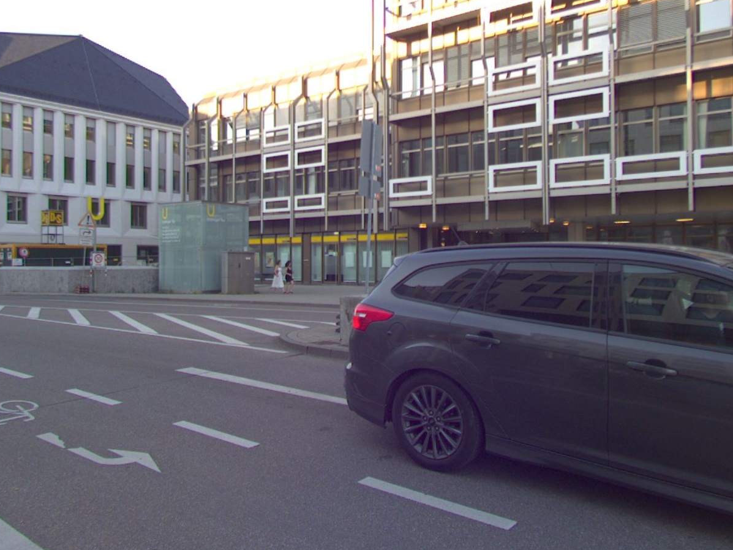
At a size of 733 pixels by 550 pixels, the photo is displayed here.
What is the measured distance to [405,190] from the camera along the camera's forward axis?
29505 mm

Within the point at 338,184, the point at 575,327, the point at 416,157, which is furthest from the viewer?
the point at 338,184

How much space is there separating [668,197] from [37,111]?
135 feet

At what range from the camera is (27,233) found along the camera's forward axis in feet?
139

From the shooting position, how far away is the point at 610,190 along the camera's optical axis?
23475 millimetres

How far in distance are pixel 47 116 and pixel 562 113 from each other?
3705 centimetres

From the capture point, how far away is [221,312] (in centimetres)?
1781

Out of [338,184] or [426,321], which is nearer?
[426,321]

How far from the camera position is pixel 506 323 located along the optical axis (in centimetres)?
380

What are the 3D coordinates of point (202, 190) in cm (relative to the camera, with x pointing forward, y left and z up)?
(4246, 1166, 585)

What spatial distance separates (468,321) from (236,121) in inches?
1491

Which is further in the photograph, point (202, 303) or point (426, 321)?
point (202, 303)

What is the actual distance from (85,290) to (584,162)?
20927 mm

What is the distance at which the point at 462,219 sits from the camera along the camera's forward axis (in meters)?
28.0

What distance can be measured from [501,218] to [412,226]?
4.41 meters

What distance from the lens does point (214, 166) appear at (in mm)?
43828

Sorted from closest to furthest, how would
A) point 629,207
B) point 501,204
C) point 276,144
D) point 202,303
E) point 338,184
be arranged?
point 202,303 < point 629,207 < point 501,204 < point 276,144 < point 338,184

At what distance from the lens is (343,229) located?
34.8 meters

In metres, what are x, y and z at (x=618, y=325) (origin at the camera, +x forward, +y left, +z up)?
(3.47, -1.37, -0.27)

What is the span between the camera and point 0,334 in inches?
436

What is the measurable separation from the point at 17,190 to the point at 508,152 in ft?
110

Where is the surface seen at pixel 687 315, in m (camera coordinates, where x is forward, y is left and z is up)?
(4.25, -2.13, -0.25)

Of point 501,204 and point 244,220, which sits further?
point 244,220
